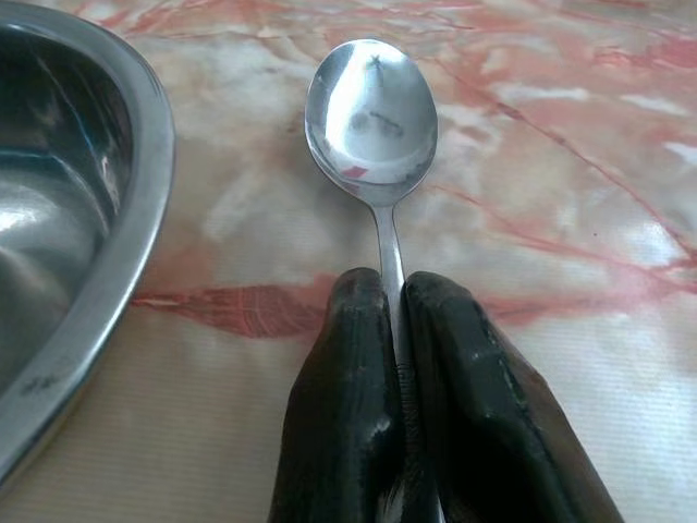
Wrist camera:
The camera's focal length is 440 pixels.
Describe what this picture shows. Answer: Two black gripper fingers are around the handle of a shiny metal spoon over a pink and cream marble-patterned surface, with part of a metal bowl-like container at the left.
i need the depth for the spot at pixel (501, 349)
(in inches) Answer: That's 3 inches.
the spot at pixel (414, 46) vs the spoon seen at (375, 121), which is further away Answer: The spot at pixel (414, 46) lies farther out.
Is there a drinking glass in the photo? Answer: No, there is no drinking glass in view.
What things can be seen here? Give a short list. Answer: Spoon, part of a metal bowl, black gripper fingers, marble-patterned surface
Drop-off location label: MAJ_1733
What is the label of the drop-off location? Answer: The drop-off location label is MAJ_1733.
